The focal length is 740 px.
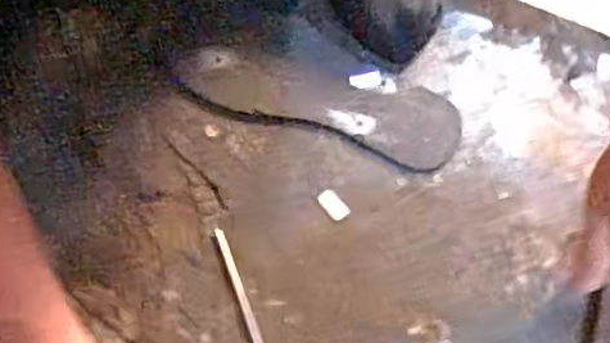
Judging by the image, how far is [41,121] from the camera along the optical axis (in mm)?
550

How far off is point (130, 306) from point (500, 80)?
13.78 inches

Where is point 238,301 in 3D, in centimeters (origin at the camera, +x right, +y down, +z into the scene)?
(-4.9, 9.5, 54.1)

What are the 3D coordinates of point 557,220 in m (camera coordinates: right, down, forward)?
(0.196, 0.038, 0.575)

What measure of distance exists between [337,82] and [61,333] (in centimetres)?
29.2

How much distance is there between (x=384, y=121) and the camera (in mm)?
600

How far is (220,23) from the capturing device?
61.3cm

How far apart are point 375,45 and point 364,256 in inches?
6.83

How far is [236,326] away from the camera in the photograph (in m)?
0.534

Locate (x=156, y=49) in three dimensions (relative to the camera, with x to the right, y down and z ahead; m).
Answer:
(-0.121, -0.099, 0.602)

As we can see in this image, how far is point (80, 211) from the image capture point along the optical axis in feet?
1.806

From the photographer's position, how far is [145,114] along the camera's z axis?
58.7 cm

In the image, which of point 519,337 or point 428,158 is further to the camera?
point 428,158

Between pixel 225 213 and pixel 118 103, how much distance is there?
12.2 cm

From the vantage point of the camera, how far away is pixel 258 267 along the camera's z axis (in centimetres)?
55.3

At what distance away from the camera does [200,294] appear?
54.4 centimetres

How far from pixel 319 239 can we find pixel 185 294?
0.108m

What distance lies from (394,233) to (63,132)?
262 millimetres

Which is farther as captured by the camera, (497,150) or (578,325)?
(497,150)

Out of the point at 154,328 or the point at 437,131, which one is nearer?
the point at 154,328

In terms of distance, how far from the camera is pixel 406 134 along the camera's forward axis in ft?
1.965
